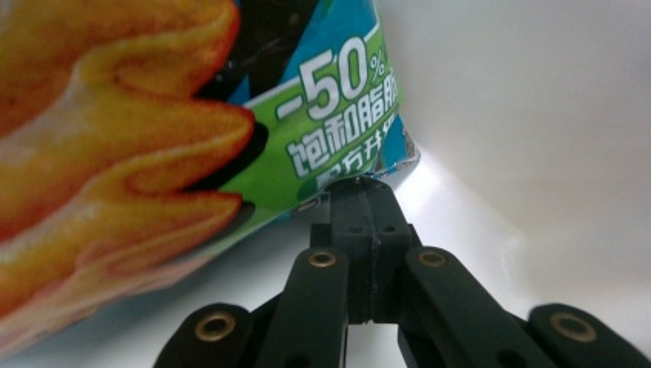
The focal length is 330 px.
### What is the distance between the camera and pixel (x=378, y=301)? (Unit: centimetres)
About 8.5 centimetres.

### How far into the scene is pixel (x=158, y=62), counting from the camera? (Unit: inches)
About 3.0 inches.

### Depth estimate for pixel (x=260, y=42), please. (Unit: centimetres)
About 7.3 centimetres.

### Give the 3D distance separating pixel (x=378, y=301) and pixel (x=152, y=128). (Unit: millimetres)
About 72 millimetres.

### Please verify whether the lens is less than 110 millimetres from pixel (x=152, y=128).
Yes.

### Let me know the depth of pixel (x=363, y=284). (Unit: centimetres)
About 8.4 centimetres.

